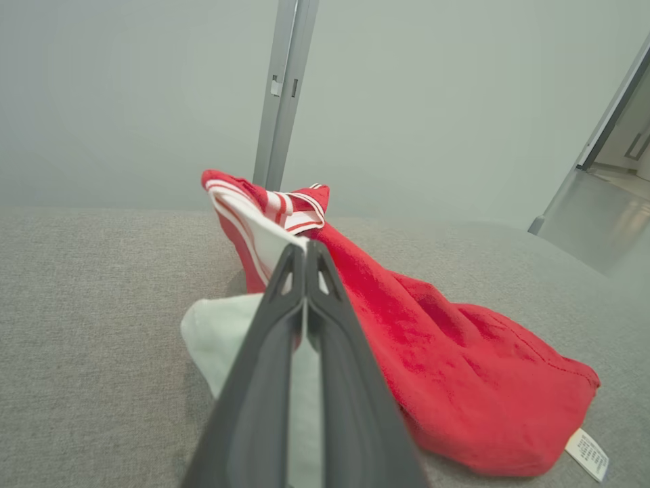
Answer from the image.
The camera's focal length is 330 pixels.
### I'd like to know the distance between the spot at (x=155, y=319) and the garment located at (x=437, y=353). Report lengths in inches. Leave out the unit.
7.8

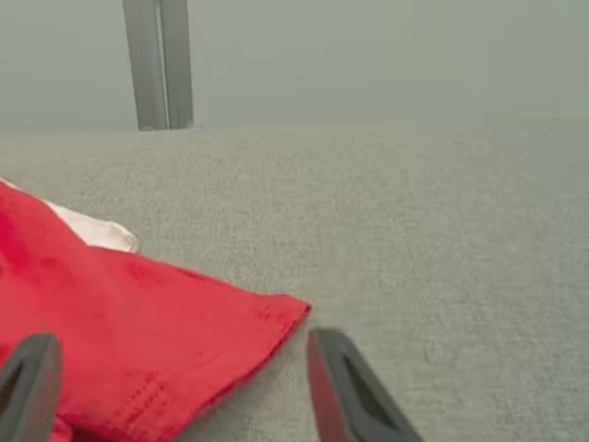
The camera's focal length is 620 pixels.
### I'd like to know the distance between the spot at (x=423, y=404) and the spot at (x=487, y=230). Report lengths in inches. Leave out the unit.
5.0

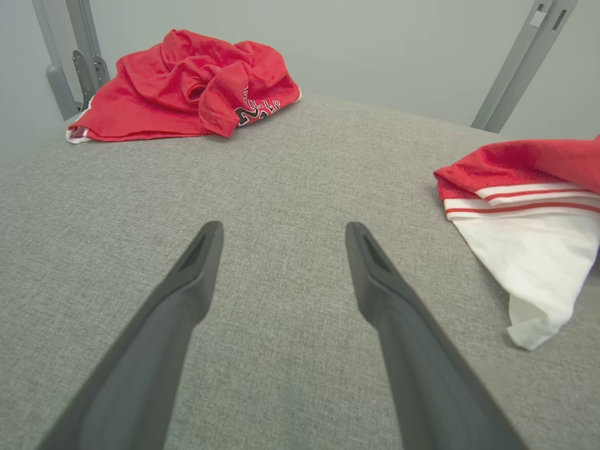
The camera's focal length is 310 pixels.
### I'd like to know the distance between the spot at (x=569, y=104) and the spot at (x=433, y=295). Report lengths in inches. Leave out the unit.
28.6

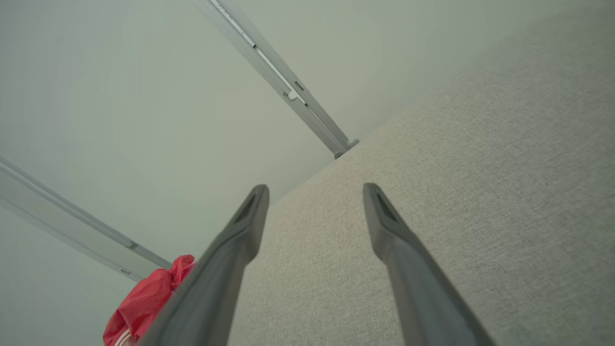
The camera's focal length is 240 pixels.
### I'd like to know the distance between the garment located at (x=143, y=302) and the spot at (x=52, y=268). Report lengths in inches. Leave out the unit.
26.3

